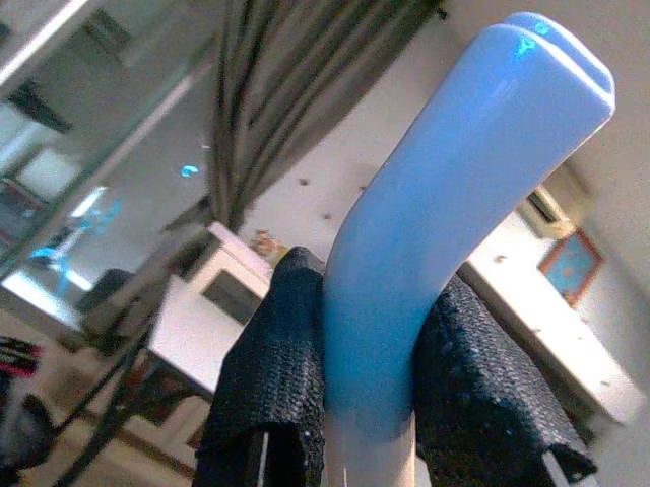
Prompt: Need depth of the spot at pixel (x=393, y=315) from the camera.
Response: 69 millimetres

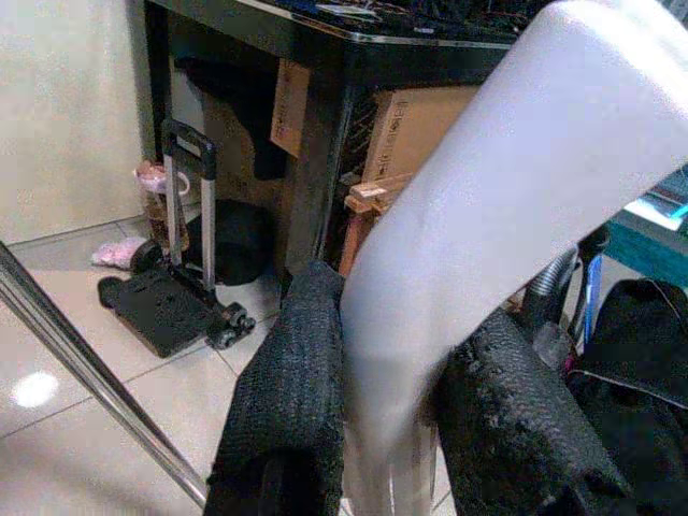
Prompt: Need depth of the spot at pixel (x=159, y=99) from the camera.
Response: 1037 millimetres

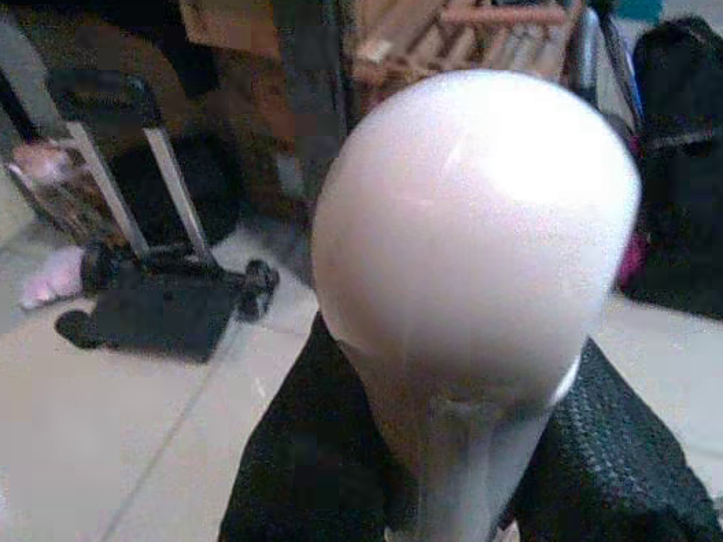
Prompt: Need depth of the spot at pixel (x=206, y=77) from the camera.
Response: 884 millimetres

